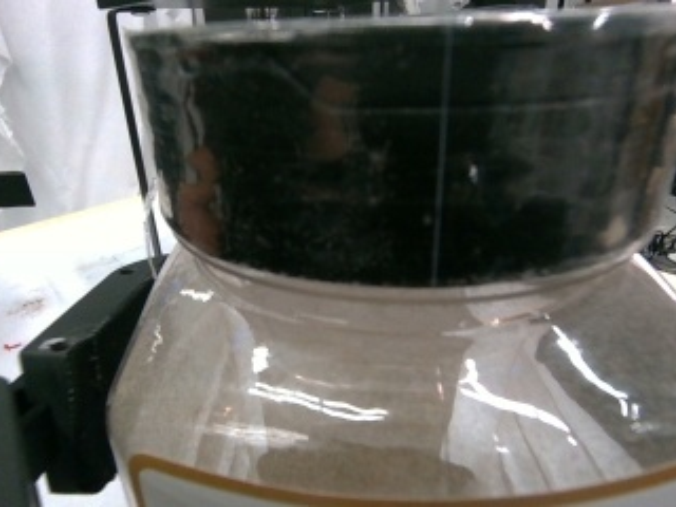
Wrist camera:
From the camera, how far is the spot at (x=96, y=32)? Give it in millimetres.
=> Maybe 1573 millimetres.
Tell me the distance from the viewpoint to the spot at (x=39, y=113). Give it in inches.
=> I'd estimate 58.9 inches.
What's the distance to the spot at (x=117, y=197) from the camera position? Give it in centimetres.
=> Approximately 173.4 centimetres.
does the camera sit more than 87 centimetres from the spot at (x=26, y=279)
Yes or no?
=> No
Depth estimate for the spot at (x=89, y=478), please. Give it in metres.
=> Estimated at 0.077 metres.
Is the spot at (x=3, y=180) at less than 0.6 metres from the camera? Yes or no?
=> Yes
